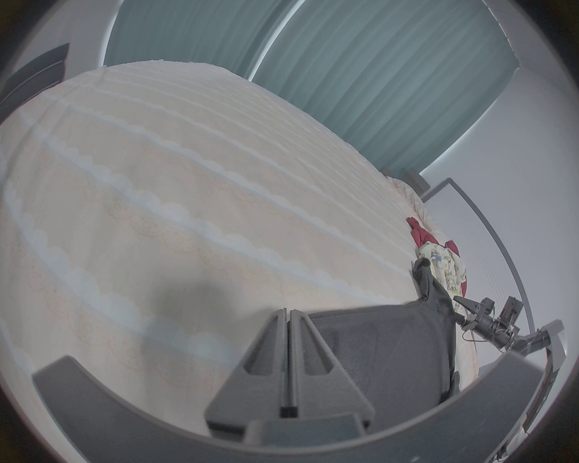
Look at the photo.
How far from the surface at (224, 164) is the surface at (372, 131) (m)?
About 1.47 m apart.
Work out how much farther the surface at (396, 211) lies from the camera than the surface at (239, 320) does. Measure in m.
That's about 0.49 m.
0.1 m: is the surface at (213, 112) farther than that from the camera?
Yes.
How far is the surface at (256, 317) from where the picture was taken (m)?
The surface at (256, 317) sits about 0.10 m away.
